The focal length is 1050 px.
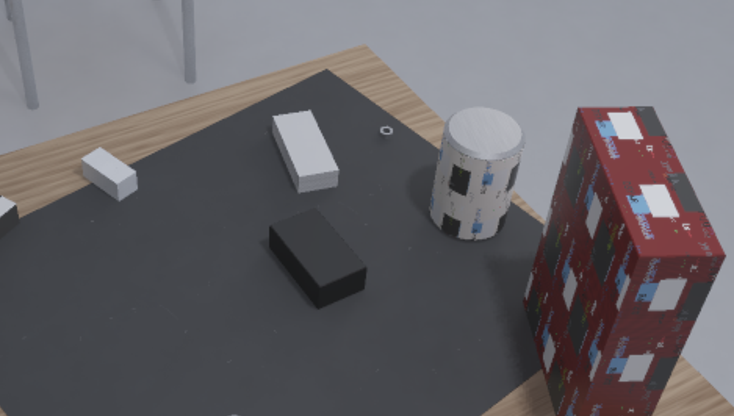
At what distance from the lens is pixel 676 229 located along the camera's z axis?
2.377 feet

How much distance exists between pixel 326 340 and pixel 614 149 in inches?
11.77

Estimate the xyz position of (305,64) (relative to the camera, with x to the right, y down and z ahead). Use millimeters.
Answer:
(-70, -164, 1205)

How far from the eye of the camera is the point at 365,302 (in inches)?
37.48

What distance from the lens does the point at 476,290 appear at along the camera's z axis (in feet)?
3.199

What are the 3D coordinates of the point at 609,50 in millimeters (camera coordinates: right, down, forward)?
(622, -405, 2768)

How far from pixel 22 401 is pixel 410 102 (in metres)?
0.539

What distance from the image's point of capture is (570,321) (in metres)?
0.840

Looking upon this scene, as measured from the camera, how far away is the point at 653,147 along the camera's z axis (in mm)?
785

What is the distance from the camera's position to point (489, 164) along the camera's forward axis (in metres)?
0.948

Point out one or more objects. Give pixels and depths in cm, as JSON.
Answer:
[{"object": "can", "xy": [476, 172], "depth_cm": 95.6}, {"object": "block", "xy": [110, 174], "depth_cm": 101.1}]

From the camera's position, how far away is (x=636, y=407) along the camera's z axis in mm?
825

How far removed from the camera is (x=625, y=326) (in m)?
0.752
